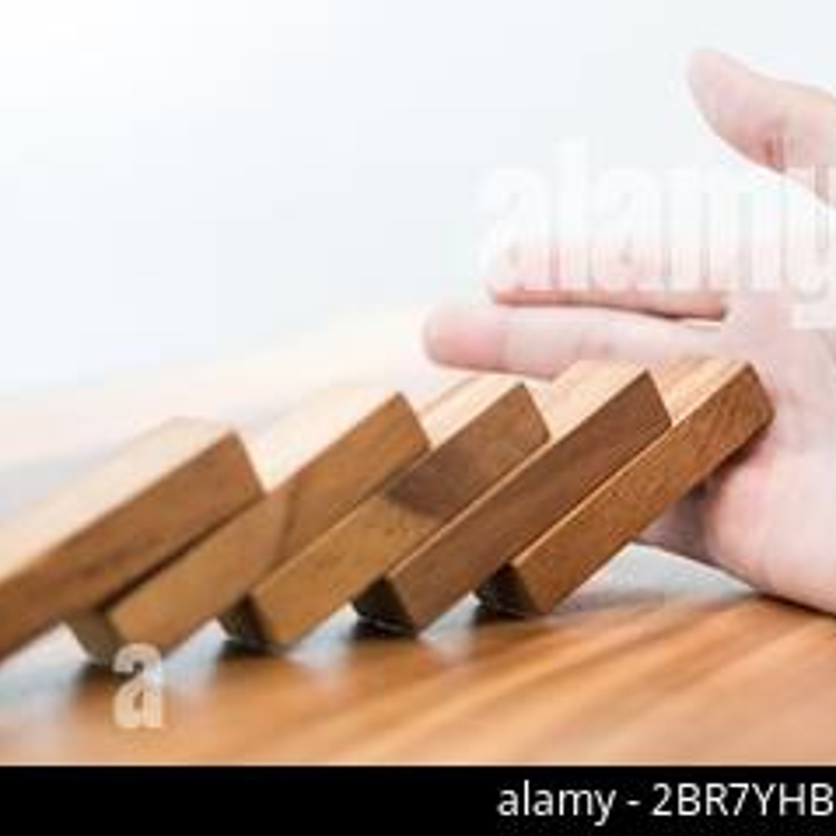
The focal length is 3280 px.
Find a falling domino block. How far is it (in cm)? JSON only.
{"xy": [274, 522], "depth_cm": 58.4}
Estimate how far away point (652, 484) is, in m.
0.64
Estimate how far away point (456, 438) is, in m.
0.61
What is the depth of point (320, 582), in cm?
59.1
